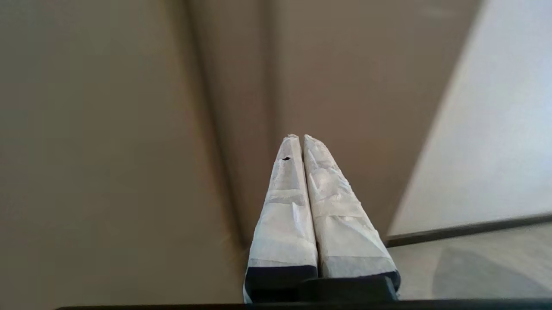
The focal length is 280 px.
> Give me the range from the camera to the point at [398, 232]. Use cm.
80.6 cm
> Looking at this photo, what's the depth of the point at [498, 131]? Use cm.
55.7 cm
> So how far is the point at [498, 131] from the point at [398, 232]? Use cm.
37.6 cm
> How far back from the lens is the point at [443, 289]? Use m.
0.729 m
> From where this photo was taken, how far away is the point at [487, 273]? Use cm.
75.9 cm
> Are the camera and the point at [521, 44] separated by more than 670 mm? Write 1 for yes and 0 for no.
0
